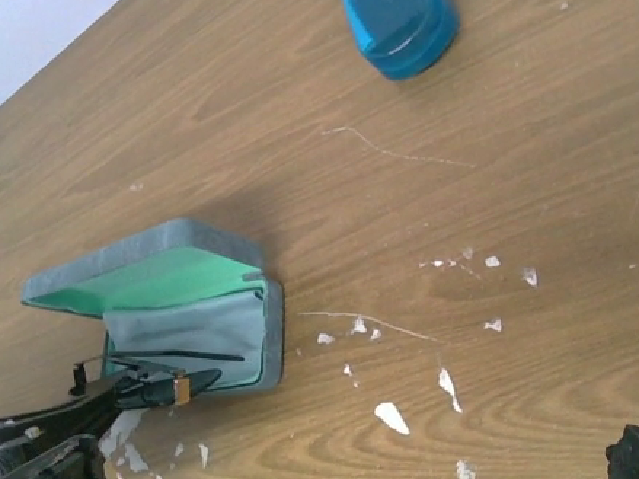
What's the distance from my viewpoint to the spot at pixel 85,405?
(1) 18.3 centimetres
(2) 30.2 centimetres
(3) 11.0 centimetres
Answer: 2
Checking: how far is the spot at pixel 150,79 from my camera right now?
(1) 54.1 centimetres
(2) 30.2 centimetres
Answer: 1
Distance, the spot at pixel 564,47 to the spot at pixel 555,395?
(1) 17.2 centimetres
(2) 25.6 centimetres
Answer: 1
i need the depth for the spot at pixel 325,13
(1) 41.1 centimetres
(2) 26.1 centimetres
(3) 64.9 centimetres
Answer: 1
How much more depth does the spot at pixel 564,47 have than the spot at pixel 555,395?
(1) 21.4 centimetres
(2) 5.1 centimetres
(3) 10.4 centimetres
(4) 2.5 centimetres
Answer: 2
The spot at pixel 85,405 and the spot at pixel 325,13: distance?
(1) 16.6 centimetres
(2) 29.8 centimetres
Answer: 2
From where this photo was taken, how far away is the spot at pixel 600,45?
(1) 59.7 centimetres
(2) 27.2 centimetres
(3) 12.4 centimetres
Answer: 2
